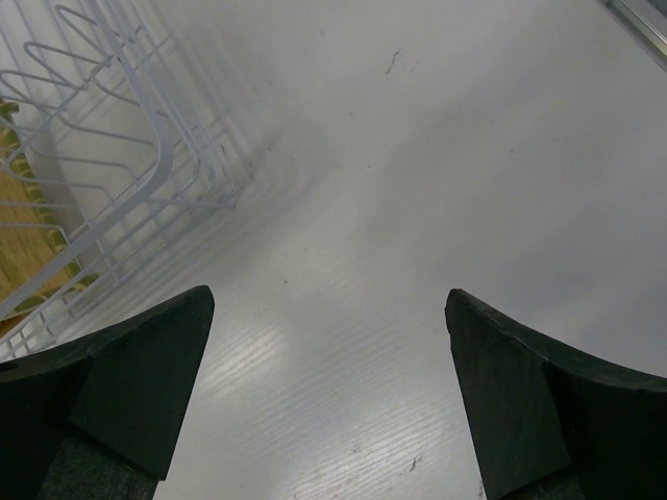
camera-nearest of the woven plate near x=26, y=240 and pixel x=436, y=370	pixel x=436, y=370
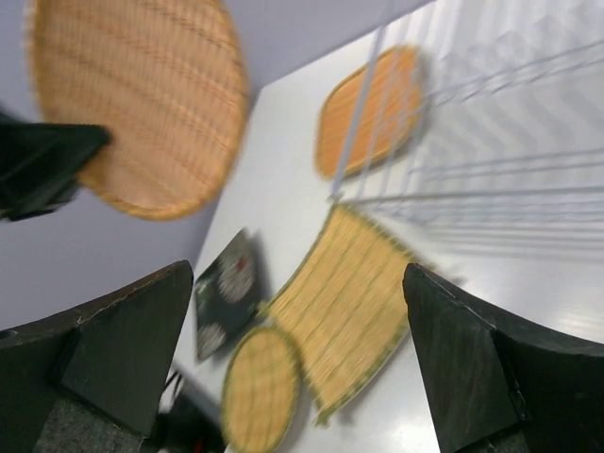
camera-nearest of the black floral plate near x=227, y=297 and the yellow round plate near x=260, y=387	the yellow round plate
